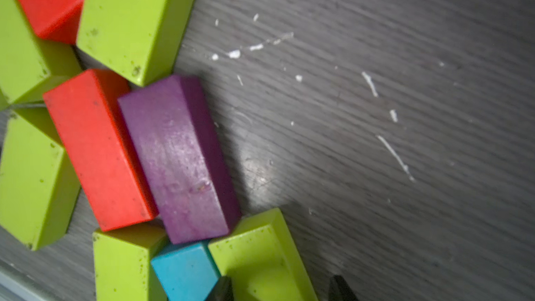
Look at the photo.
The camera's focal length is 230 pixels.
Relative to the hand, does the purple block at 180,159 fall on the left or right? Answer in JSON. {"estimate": "left"}
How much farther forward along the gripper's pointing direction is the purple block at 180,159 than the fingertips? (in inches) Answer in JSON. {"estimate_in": 0.6}
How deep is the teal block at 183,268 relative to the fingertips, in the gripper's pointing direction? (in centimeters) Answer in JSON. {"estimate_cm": 0.7}
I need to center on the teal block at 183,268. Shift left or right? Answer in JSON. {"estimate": "left"}
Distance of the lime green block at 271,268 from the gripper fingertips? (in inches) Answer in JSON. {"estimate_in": 0.5}
